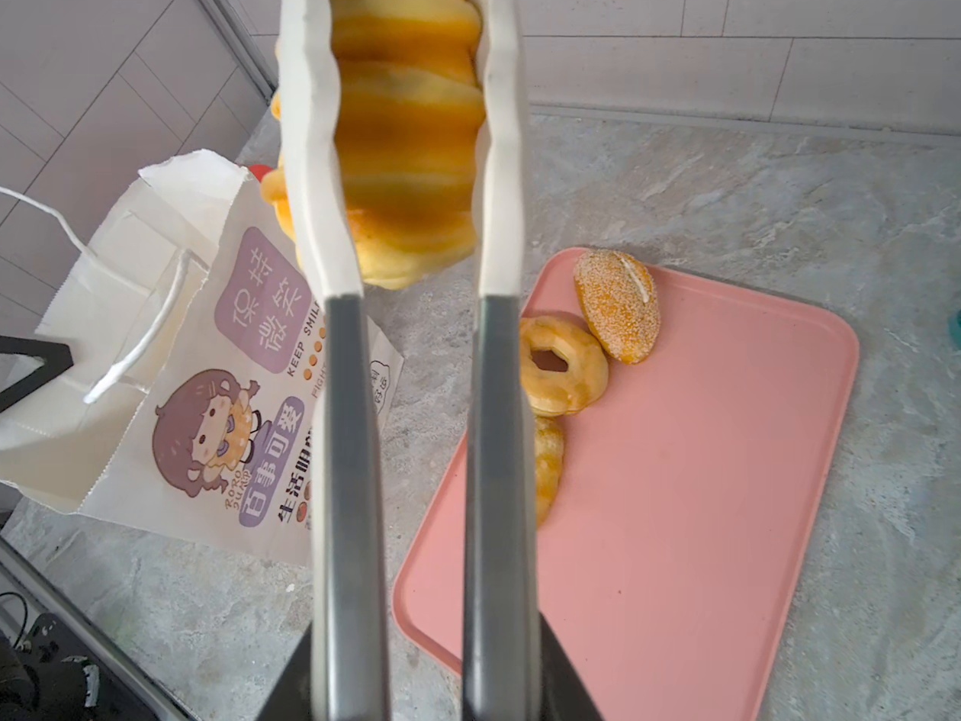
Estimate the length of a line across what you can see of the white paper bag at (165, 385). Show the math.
Real size ≈ 22.9 cm
Edge pixels: (134, 526), (217, 155)
Apparent size = √((217 - 134)² + (526 - 155)²) = 380 px
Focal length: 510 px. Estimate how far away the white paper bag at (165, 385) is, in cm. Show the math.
Distance from the camera = focal length × real size / apparent size = 510 × 22.9 / 380 = 30.7 cm
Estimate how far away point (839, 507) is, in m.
0.380
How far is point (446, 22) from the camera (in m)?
0.102
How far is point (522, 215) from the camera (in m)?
0.084
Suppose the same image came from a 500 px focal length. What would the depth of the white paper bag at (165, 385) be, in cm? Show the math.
Distance from the camera = focal length × real size / apparent size = 500 × 22.9 / 380 = 30.1 cm
